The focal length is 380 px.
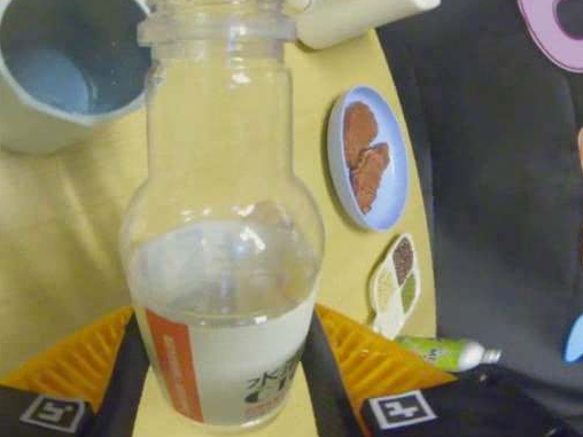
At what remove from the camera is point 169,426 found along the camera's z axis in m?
0.27

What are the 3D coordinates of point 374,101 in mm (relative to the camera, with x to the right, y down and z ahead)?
(120, -179, 487)

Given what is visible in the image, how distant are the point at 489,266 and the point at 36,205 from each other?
85.7 cm

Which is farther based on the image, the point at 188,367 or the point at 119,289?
the point at 119,289

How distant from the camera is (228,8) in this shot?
7.4cm

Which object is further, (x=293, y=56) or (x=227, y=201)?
(x=293, y=56)

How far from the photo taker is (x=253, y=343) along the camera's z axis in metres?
0.10

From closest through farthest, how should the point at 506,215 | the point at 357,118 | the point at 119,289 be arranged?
1. the point at 119,289
2. the point at 357,118
3. the point at 506,215

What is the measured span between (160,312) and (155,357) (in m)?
0.03

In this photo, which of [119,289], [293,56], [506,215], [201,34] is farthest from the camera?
[506,215]

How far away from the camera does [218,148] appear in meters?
0.09

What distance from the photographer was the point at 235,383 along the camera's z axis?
0.11 meters

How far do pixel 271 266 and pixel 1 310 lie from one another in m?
0.20

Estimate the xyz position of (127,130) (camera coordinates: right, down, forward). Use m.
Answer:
(-0.120, -0.073, 0.252)

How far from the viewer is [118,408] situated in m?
0.08

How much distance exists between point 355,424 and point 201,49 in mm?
111

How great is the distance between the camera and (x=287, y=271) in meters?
0.10

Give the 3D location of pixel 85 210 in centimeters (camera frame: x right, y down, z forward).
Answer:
(-13.8, -0.3, 22.7)

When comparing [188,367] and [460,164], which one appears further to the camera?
[460,164]

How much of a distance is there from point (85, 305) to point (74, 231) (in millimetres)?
60

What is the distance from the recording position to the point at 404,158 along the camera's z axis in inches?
20.96

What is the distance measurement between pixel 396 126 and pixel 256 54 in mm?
484

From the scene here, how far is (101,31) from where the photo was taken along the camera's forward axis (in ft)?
0.54
